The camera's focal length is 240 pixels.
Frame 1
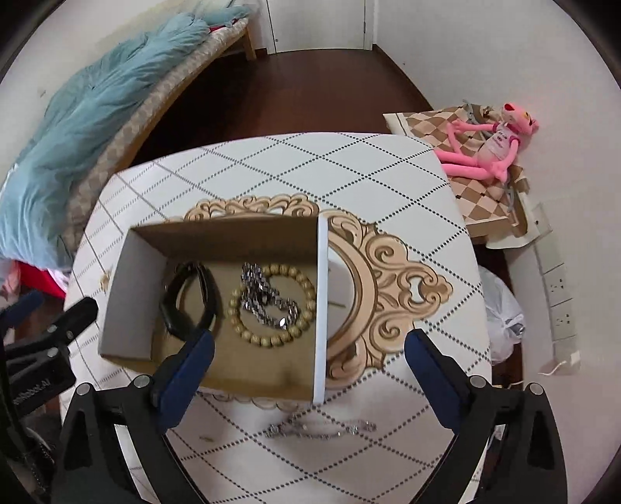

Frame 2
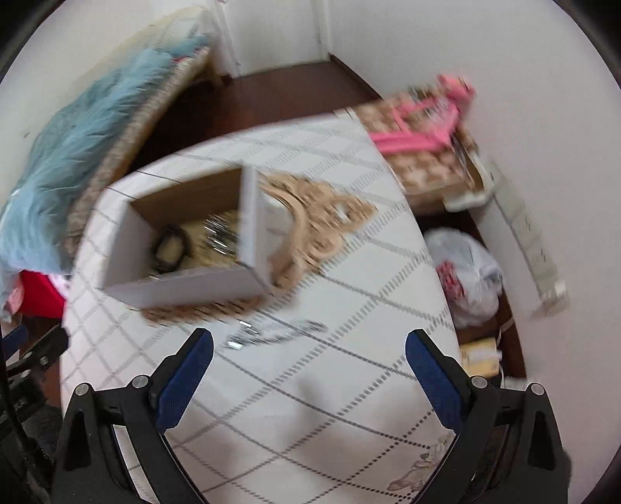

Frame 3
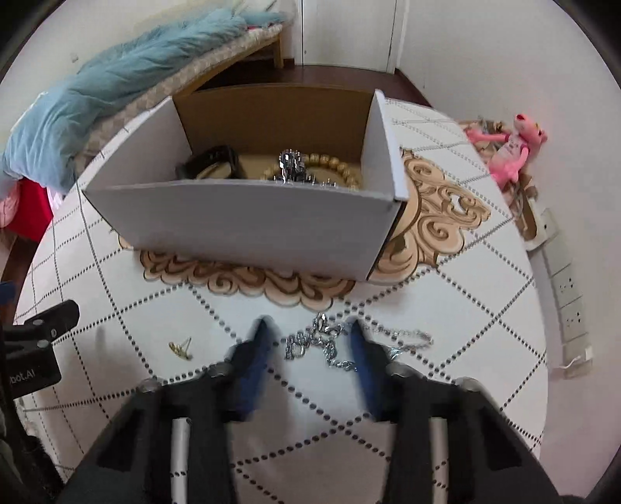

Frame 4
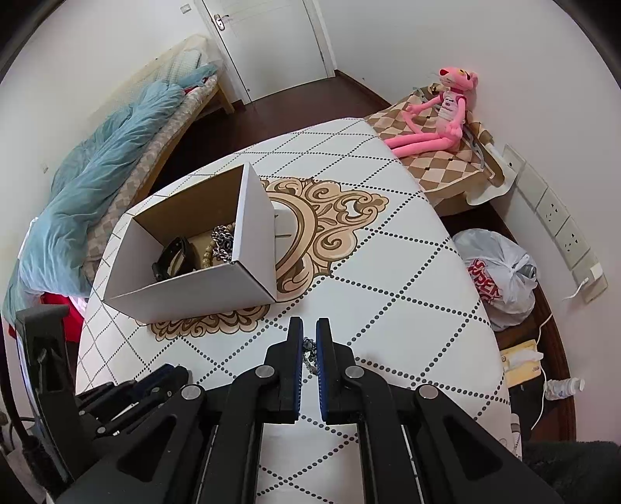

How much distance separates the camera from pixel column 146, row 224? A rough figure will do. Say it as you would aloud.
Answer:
Twenty-six centimetres
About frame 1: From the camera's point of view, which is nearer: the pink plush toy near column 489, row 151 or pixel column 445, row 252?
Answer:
Pixel column 445, row 252
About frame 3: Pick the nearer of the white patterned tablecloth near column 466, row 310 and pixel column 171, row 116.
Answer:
The white patterned tablecloth near column 466, row 310
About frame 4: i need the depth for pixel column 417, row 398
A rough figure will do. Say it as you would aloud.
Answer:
Six centimetres
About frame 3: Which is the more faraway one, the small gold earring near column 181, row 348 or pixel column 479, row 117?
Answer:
Pixel column 479, row 117
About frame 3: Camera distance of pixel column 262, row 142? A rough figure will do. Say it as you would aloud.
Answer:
Nineteen centimetres
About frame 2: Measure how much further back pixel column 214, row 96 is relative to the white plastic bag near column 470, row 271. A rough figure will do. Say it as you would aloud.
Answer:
One hundred three centimetres
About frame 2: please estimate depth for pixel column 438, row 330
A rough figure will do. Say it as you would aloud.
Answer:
Twenty centimetres
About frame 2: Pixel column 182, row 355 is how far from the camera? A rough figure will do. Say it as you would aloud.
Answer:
Eight centimetres
